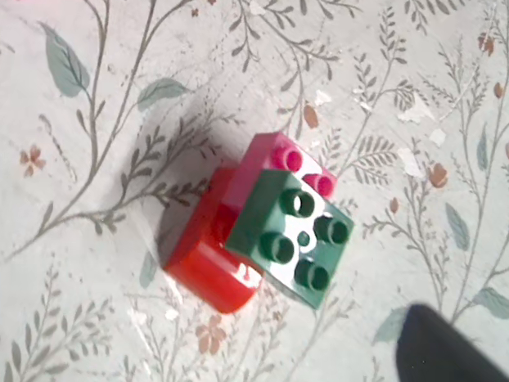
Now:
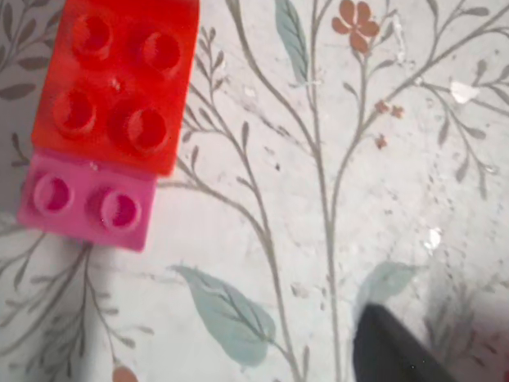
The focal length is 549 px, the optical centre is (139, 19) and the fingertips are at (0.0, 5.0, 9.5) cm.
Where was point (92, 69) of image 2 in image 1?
out of view
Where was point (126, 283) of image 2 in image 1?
[8, 18]
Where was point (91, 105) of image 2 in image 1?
out of view
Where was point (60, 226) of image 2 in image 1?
out of view
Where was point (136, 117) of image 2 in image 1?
out of view
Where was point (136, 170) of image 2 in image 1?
out of view
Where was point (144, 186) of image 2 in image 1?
out of view
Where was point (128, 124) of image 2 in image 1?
out of view
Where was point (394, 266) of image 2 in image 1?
[174, 82]
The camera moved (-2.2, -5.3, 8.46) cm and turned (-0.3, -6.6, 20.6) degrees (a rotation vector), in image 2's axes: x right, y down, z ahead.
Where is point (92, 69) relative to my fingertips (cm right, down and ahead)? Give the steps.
Match in image 1: out of view, so can't triangulate
Depth: about 12.5 cm
Right of the camera = (x - centre x) * depth / focal length = (92 - 139) * 12.5 / 549 = -1.1 cm
Down from the camera = (y - centre y) * depth / focal length = (69 - 19) * 12.5 / 549 = 1.1 cm
Offset = (right, down, depth) - fingertips = (-1.1, 1.1, 12.5) - (0.0, 5.0, 9.5) = (-1.1, -3.9, 3.0) cm
Between the fingers? no
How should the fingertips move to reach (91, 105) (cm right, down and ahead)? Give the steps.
Match in image 1: out of view, so can't triangulate
Depth: about 12.1 cm
Right of the camera = (x - centre x) * depth / focal length = (91 - 139) * 12.1 / 549 = -1.1 cm
Down from the camera = (y - centre y) * depth / focal length = (105 - 19) * 12.1 / 549 = 1.9 cm
Offset = (right, down, depth) - fingertips = (-1.1, 1.9, 12.1) - (0.0, 5.0, 9.5) = (-1.1, -3.1, 2.6) cm
Between the fingers? no
